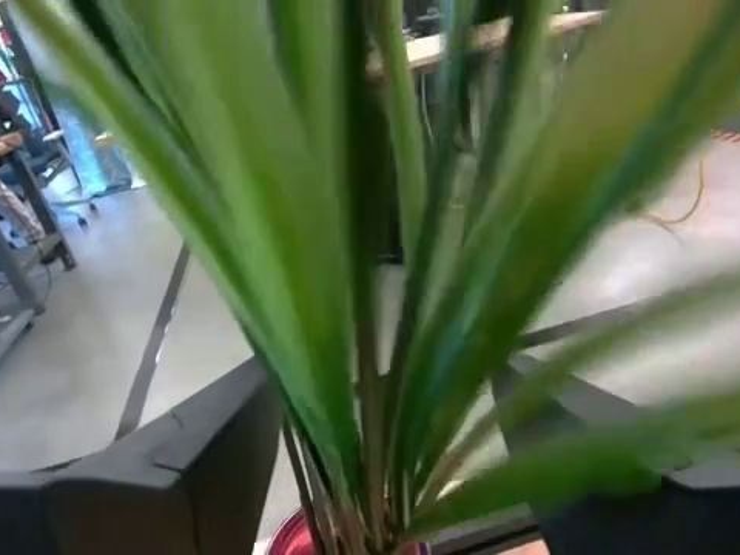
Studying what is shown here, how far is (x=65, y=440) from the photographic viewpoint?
1595mm

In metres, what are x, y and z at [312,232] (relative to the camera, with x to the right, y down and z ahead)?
(-0.008, -0.006, 0.071)

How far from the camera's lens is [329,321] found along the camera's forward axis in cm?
7.5

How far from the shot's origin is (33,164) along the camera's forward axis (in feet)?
10.851

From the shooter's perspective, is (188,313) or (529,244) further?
(188,313)

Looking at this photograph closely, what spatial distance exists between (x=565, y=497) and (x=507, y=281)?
0.034 m

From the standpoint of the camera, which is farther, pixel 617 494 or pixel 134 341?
pixel 134 341

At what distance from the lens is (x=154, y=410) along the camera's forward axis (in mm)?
1637

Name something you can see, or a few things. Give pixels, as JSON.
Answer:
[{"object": "stems", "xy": [356, 309]}]

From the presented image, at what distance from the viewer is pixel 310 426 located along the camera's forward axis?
0.082 m

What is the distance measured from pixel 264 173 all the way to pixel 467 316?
1.51 inches

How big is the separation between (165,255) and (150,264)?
126 mm

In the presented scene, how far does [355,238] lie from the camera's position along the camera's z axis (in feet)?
0.252

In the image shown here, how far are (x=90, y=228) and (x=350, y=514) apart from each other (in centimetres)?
399.8

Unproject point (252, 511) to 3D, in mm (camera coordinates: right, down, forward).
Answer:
(-20, 39, 82)

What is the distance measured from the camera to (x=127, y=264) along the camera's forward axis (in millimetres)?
2812

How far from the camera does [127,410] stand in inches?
65.62

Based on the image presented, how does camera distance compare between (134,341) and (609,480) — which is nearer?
(609,480)
